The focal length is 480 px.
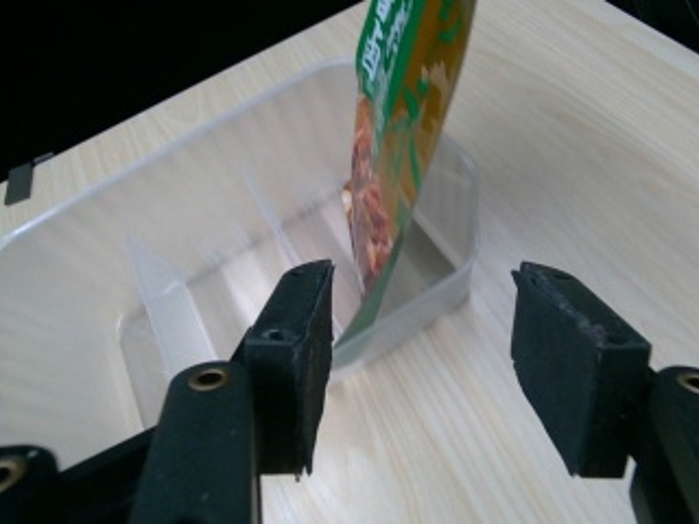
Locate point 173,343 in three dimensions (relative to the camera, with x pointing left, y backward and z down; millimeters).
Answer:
(109, -303, 51)

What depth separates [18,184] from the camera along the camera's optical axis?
1.438 feet

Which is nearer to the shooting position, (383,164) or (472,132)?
(383,164)

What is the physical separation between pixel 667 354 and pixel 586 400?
21.3 cm

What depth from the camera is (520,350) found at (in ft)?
0.322

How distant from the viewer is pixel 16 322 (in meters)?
0.255

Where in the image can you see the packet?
(403, 140)

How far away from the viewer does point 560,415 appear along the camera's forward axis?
8.0 centimetres

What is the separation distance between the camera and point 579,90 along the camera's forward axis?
0.346m

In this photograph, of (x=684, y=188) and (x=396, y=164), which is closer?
(x=396, y=164)

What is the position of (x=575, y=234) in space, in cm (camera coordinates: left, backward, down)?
(-14.0, -28.6, -1.7)

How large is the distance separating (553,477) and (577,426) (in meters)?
0.179

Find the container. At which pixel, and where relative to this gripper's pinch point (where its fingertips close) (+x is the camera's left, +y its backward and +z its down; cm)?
[79,271], offset (17.6, -18.1, -0.1)

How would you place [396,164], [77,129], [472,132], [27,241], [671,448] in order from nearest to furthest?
[671,448] < [396,164] < [27,241] < [472,132] < [77,129]

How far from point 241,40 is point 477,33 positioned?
51.8cm

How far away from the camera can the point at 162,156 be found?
0.889 feet

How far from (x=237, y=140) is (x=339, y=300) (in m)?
0.115

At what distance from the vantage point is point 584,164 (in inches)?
12.25

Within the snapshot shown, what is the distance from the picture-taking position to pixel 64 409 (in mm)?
249
